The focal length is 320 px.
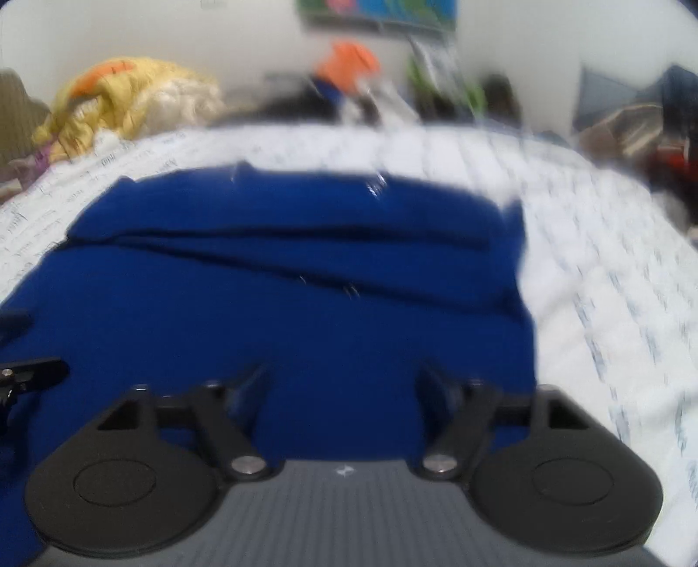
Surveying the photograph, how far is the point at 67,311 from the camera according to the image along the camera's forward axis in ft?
0.590

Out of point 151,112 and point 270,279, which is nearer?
point 270,279

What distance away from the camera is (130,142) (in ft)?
2.059

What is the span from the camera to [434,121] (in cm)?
73.5

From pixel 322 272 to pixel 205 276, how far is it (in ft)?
0.271

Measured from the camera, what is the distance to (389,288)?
20.2 cm

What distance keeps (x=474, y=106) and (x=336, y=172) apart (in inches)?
90.89

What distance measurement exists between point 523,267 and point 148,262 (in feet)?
0.983

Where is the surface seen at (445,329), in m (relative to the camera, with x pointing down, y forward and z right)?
(0.020, 0.178, 0.056)

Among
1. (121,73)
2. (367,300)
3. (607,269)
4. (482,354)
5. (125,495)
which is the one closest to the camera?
(125,495)

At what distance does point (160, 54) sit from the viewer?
139.4cm

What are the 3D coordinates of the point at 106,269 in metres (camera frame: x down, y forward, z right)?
(-0.021, 0.219, -0.200)

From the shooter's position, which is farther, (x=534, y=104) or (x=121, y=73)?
(x=534, y=104)

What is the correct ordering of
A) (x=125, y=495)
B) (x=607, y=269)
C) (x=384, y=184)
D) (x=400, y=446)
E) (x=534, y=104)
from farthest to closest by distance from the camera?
(x=534, y=104) > (x=384, y=184) > (x=607, y=269) > (x=400, y=446) > (x=125, y=495)

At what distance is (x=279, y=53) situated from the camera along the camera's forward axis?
168.6 cm

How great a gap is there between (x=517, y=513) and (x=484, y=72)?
3.008 m

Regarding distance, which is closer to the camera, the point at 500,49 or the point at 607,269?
the point at 607,269

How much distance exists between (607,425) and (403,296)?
0.150 m

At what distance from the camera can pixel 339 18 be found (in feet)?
5.280

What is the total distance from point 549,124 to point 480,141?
2061mm

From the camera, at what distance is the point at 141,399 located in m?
0.075

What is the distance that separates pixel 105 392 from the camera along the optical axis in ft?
0.445

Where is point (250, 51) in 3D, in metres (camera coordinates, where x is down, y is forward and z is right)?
(-1.579, 1.613, -0.620)
